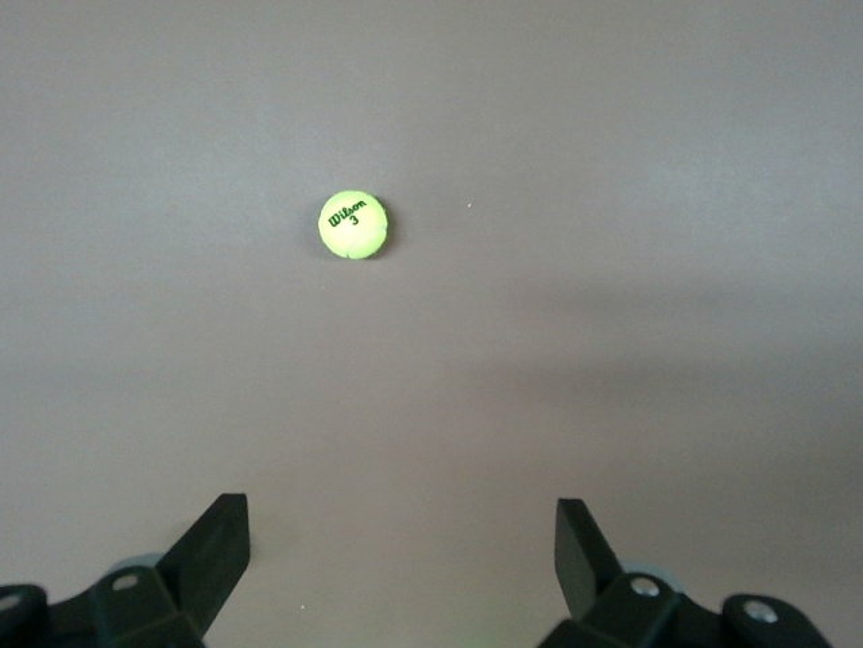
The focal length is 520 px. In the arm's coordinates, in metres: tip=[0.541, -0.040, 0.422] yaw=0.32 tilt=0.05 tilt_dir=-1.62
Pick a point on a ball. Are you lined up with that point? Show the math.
Ball: at (352, 223)
Spot straight below the gripper: (434, 332)
Error right in the picture: about -0.076 m
Error up in the picture: about 0.118 m
Picture right, in the arm's axes = (cos(yaw), sin(yaw)) = (cos(0.32), sin(0.32)) = (0.949, 0.315)
Picture up, in the arm's axes = (-sin(yaw), cos(yaw)) = (-0.315, 0.949)
Move = error right * picture right + error up * picture up = -0.076 * (0.949, 0.315) + 0.118 * (-0.315, 0.949) = (-0.109, 0.088) m
Goal = tip + move = (0.541, -0.040) + (-0.109, 0.088) = (0.432, 0.048) m
Distance to move = sqrt((-0.109)^2 + 0.088^2) = 0.140 m
Lined up (within 0.02 m)? 0.140 >= 0.02, so no
